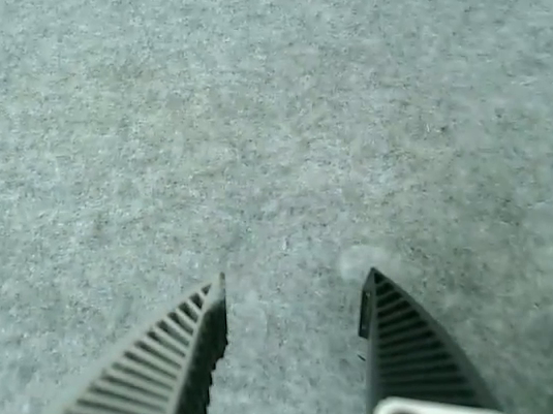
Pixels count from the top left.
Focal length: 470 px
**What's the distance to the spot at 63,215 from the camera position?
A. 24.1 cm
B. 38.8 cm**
A

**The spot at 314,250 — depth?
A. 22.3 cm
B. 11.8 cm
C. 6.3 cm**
A

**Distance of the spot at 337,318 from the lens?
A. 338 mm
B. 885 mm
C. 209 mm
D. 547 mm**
C

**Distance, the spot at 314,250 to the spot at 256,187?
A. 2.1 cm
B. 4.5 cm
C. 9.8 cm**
B

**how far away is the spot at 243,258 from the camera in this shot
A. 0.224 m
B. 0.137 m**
A

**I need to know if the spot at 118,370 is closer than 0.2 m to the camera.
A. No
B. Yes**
B

